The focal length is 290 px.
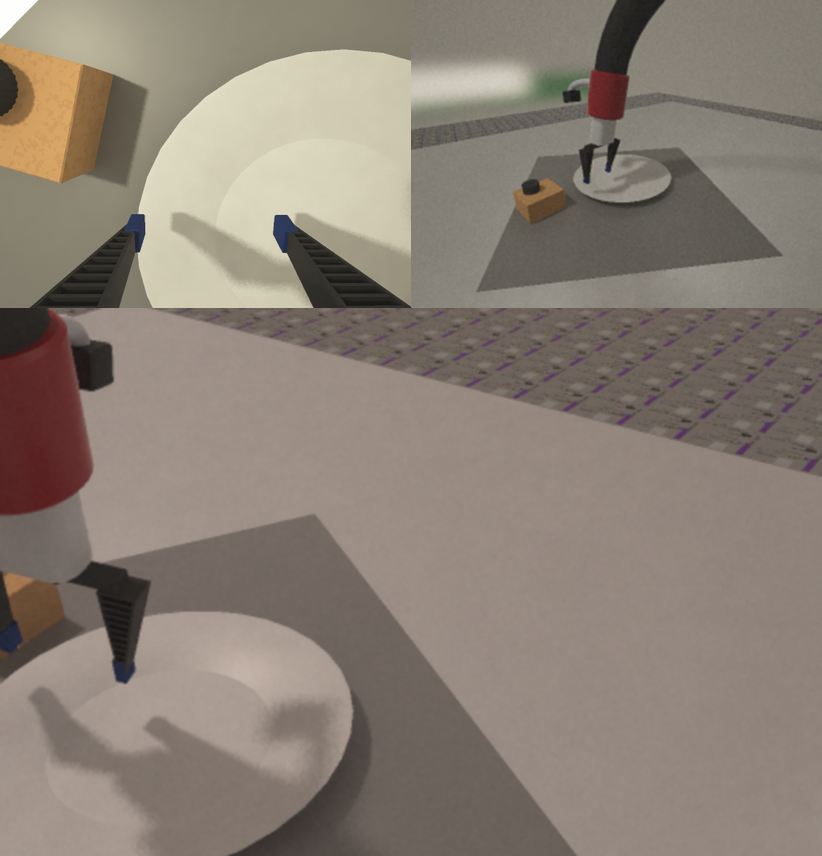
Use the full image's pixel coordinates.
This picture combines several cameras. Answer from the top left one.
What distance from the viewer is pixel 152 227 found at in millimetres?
181

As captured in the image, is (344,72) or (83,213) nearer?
(344,72)

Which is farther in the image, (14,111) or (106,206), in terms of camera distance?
(106,206)

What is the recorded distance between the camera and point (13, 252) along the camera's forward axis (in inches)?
8.18

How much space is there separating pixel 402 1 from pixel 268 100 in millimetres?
92

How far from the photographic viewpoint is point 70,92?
14.7 cm

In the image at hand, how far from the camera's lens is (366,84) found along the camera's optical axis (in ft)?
0.53

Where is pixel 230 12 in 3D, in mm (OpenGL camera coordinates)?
(15, 84, -174)

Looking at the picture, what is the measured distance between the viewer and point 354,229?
0.18m

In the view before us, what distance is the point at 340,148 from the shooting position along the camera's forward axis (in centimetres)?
17.6

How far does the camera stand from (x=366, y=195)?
17.9 cm

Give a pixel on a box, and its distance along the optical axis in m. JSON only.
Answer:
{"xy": [42, 115], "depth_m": 0.149}

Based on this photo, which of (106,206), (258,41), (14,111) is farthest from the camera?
(106,206)

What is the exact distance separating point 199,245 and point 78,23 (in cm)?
15.9

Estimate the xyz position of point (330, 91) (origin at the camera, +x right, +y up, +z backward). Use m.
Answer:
(0.069, 0.035, -0.164)

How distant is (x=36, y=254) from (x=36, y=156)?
0.307 ft

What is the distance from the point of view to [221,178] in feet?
0.60

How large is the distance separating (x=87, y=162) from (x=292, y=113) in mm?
127

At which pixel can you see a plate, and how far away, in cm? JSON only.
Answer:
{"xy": [301, 164], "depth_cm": 18.0}
